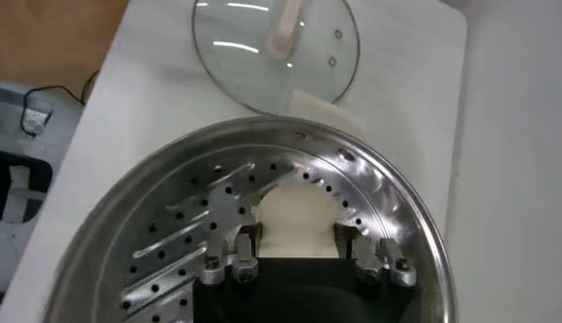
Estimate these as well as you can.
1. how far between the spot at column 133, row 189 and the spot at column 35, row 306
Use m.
It comes to 0.264 metres.
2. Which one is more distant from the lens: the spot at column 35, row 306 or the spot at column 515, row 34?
The spot at column 515, row 34 is the more distant one.
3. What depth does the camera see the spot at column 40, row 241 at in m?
Its depth is about 0.355 metres.
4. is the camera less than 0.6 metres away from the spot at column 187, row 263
Yes.
